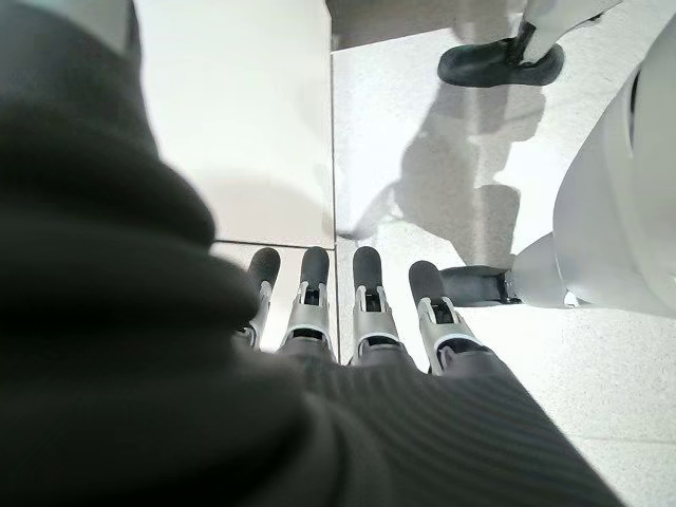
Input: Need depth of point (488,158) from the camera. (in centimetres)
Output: 51.2 cm
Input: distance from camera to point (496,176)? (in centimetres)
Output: 50.8 cm
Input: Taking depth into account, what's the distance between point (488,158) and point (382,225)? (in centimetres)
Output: 19.8 cm
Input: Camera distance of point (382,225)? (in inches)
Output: 22.2 in
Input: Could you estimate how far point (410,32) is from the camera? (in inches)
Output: 21.8 in
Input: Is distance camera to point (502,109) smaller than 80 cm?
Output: yes
